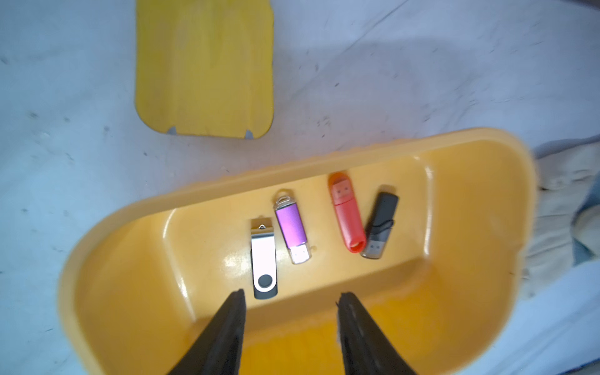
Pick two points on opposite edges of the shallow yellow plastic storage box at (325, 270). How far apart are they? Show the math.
True size ≈ 25.1 cm
Edge pixels: (60, 312), (526, 240)
Apparent size = √((526 - 60)² + (312 - 240)²) = 472 px
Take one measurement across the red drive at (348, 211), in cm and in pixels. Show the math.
True size ≈ 1.8 cm
Edge pixels: (336, 215), (358, 209)
Apparent size = √((358 - 336)² + (215 - 209)²) = 23 px
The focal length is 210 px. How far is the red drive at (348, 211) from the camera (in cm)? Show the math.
Depth = focal length × true size / apparent size = 210 × 1.8 / 23 = 16.4 cm
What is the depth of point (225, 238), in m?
0.158
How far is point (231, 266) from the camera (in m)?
0.165
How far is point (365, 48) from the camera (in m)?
0.142
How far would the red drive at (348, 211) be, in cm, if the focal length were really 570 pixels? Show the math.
Depth = focal length × true size / apparent size = 570 × 1.8 / 23 = 44.6 cm
